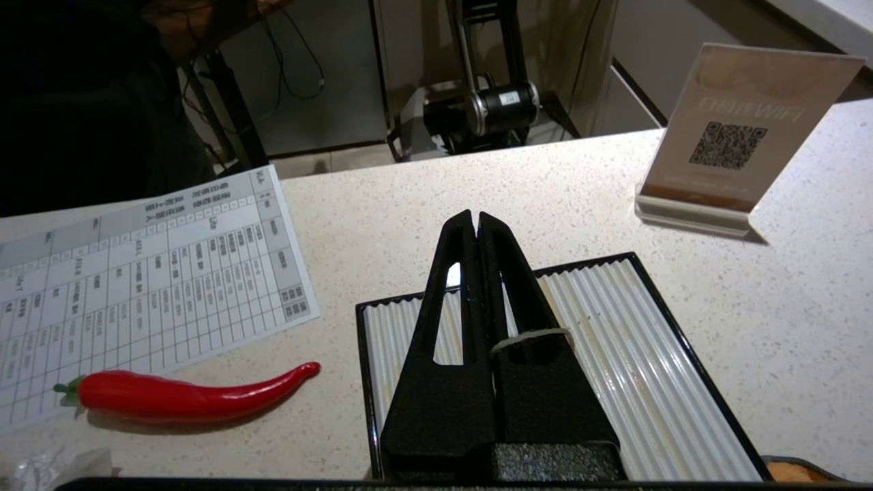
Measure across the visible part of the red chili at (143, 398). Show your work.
Actual span ≈ 17.1 cm
Edges: (61, 402), (293, 392)
Span in the image = √((293 − 61)² + (402 − 392)²) = 232 px
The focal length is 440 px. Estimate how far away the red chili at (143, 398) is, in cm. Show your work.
Depth = focal length × actual span ÷ span in the image = 440 × 17.1 ÷ 232 = 32.4 cm
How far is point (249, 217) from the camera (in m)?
0.43
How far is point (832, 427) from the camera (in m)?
0.30
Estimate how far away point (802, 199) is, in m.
0.43
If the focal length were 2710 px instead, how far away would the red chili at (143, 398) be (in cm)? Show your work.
Depth = focal length × actual span ÷ span in the image = 2710 × 17.1 ÷ 232 = 199.7 cm
